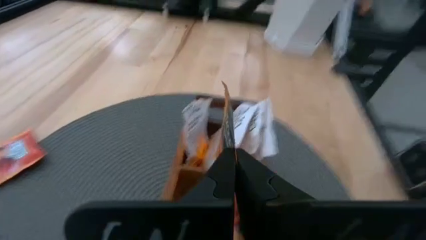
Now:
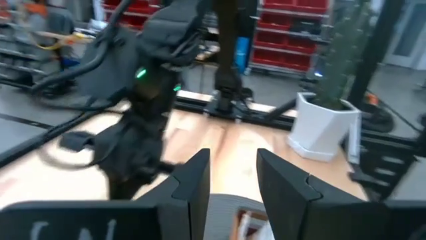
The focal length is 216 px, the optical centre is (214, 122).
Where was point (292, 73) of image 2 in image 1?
out of view
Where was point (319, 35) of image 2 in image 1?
out of view
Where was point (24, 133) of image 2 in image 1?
out of view
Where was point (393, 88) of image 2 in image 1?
out of view
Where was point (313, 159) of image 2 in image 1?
[294, 55]
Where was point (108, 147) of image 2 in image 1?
moved
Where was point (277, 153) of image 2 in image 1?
[251, 50]
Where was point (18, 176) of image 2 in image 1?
out of view
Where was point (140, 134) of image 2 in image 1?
moved
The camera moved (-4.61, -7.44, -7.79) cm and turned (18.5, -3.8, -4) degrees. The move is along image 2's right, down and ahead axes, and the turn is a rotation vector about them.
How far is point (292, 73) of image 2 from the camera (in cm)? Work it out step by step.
In image 1: out of view, so can't triangulate
Estimated depth ≈ 425.1 cm
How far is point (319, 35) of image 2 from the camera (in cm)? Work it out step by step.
In image 1: out of view, so can't triangulate
Estimated depth ≈ 388.4 cm
